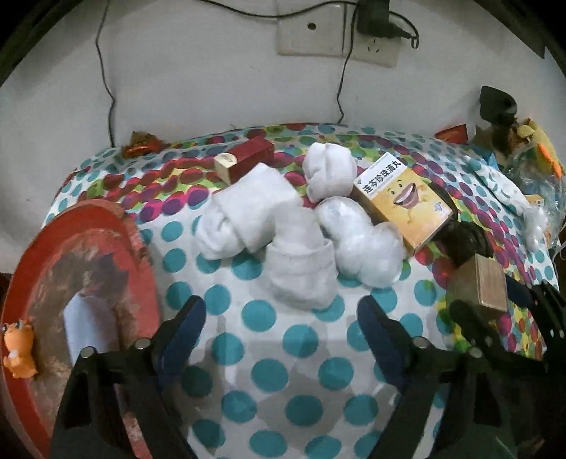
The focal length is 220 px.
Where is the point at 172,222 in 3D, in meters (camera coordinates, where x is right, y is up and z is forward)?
(-0.112, 0.018, 0.202)

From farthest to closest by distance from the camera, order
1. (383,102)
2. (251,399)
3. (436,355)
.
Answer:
1. (383,102)
2. (251,399)
3. (436,355)

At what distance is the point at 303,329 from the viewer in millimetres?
147

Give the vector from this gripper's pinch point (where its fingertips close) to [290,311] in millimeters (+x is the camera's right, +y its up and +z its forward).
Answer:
(6, -18, 24)

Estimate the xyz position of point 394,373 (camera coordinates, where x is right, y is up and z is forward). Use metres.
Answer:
(0.044, -0.052, 0.065)

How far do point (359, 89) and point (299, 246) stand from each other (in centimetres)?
28.2

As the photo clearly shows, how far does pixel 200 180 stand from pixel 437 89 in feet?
1.331

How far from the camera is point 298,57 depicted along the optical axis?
214mm

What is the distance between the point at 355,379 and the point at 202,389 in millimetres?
108

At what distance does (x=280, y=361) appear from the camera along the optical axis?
0.439ft

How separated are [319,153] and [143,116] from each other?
283 millimetres

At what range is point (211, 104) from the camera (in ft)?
0.862

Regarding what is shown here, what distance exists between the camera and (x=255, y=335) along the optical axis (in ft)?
0.473

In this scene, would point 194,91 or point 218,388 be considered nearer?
point 218,388

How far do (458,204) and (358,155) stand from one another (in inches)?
6.04

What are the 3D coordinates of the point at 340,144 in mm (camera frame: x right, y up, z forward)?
(81, 133, 276)

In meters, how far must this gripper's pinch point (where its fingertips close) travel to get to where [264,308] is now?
0.032

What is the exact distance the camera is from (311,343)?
0.461ft

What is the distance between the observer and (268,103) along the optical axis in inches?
10.80

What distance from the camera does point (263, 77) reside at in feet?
0.781

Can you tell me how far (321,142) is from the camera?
277 mm

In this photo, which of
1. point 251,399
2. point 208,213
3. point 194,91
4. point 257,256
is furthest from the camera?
point 194,91

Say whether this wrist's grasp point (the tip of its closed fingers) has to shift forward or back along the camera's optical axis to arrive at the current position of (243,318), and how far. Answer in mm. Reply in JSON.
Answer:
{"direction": "forward", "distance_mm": 20}

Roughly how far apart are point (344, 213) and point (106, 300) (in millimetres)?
227

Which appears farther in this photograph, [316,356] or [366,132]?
[366,132]

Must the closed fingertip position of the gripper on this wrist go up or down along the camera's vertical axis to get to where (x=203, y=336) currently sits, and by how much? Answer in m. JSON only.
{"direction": "down", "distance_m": 0.037}

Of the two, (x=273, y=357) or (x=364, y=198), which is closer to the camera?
(x=273, y=357)
